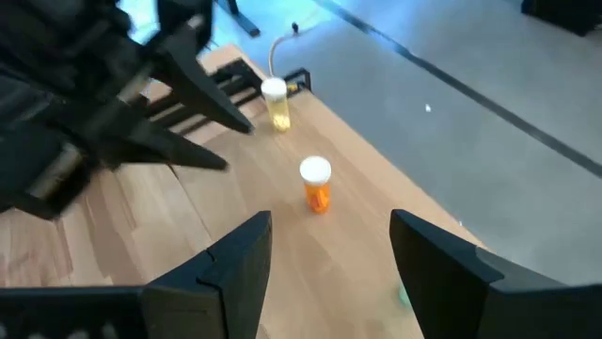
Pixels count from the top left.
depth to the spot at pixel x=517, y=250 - 1247 mm
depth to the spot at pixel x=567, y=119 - 1606 mm
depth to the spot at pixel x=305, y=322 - 246 mm
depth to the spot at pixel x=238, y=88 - 631 mm
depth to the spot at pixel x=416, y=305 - 87 mm
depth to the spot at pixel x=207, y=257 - 69 mm
